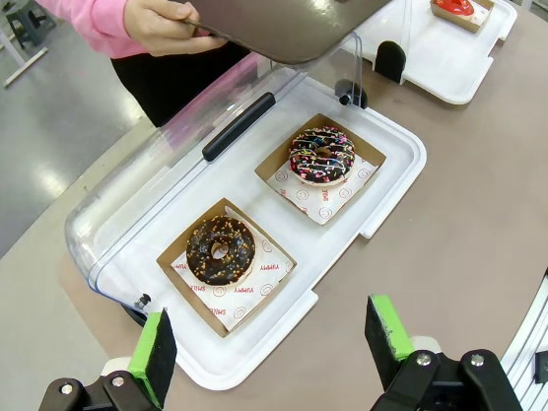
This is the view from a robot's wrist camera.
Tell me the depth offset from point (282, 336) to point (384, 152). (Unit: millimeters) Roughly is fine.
102
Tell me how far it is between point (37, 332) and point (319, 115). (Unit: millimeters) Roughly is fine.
1598
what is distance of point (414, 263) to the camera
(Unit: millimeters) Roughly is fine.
452
